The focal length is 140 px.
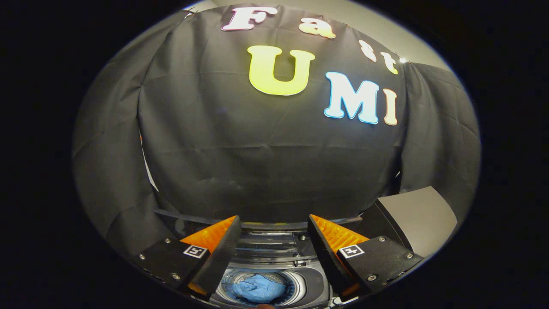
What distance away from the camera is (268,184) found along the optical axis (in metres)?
0.746

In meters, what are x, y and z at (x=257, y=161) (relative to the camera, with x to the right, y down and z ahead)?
(-0.103, 0.007, 0.688)

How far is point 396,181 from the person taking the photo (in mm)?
900

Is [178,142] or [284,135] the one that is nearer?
[178,142]

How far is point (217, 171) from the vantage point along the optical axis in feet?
2.088

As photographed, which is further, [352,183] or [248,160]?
[352,183]

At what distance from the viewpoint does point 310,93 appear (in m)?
0.616

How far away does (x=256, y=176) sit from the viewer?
71.5 centimetres

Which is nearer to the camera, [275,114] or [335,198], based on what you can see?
[275,114]

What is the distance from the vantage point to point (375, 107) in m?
0.669

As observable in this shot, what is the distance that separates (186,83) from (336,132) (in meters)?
0.786

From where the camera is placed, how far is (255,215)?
80.2cm

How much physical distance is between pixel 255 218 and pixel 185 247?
83.1cm

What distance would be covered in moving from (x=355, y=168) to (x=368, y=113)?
414 millimetres

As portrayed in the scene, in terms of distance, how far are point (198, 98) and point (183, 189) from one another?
486 millimetres

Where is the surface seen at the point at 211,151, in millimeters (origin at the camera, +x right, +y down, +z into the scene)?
(-304, -45, 594)

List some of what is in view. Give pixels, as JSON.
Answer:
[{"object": "washer", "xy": [315, 281]}]

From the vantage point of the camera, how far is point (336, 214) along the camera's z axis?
0.963 m
